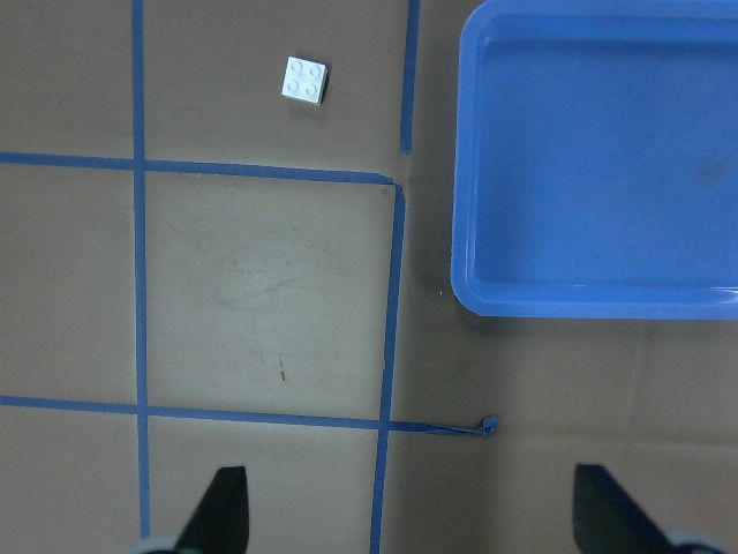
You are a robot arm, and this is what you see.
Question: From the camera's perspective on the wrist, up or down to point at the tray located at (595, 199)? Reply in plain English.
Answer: That's a move up.

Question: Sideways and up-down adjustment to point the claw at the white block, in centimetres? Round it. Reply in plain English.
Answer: Jog 7 cm to the left and 19 cm up.

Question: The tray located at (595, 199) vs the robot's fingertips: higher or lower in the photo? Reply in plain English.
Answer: In the photo, the tray located at (595, 199) appears higher than the robot's fingertips.

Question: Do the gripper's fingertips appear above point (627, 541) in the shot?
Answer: Yes.

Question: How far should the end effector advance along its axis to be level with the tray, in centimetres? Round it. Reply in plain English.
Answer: 33 cm ahead.

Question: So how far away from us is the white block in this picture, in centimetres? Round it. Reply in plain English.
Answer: The depth is 46 cm.

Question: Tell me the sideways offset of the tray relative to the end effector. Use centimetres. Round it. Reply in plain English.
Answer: 19 cm to the right, approximately.

